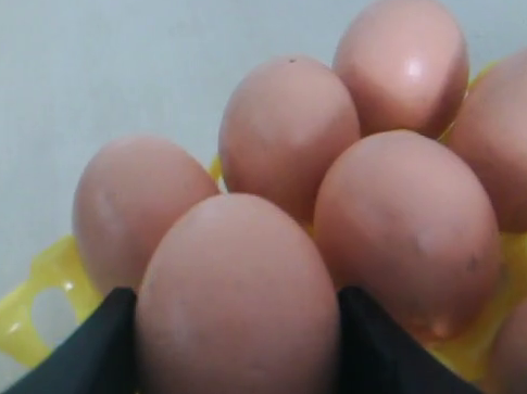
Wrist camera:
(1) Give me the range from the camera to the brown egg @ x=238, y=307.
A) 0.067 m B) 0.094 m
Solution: B
